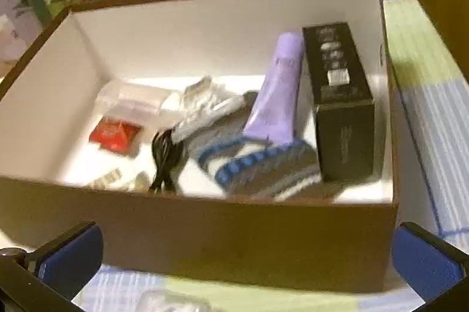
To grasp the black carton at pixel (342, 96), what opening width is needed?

About 4.3 centimeters.

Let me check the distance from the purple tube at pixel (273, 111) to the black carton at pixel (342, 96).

About 9.9 centimeters.

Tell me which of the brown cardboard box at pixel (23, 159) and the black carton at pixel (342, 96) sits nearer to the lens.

The black carton.

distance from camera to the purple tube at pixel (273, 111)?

About 40.0 centimeters.

